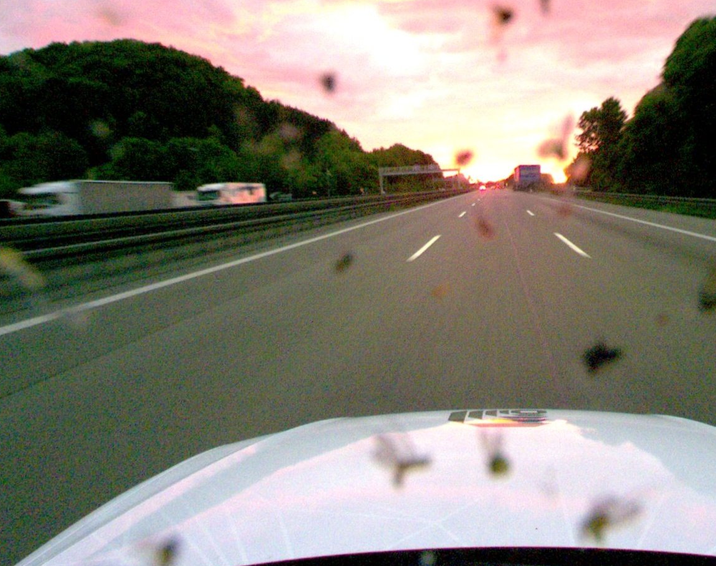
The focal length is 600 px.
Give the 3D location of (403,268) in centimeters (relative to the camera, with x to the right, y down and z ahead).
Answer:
(99, -30, 1231)

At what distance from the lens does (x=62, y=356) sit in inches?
274

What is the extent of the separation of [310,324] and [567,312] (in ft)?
10.2

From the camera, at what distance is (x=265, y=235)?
2322cm

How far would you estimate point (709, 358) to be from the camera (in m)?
4.96

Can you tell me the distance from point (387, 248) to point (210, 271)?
4.93m

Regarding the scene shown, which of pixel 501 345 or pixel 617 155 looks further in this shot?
pixel 617 155

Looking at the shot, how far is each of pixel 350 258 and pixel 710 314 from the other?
906cm

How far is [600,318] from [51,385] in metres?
5.35

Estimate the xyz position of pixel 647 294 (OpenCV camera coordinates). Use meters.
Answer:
(4.07, 0.21, 7.97)

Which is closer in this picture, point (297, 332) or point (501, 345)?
point (501, 345)

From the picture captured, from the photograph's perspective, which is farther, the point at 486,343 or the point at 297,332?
the point at 297,332

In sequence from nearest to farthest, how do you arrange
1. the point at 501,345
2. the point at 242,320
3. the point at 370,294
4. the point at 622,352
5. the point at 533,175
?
the point at 622,352, the point at 501,345, the point at 242,320, the point at 370,294, the point at 533,175

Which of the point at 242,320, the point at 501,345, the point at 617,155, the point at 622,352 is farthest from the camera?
the point at 617,155

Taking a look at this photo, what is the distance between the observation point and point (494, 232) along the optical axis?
20.2m

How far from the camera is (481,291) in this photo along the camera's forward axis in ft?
29.9

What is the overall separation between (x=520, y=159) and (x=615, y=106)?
12.8 m

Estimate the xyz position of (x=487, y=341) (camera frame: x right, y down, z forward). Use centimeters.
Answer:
(136, 60, 622)

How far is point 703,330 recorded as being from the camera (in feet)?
19.3

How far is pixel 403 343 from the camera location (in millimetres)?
6330

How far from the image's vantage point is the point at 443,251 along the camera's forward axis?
1508cm

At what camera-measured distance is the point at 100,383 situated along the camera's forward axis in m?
5.85

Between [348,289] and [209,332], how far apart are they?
2837mm
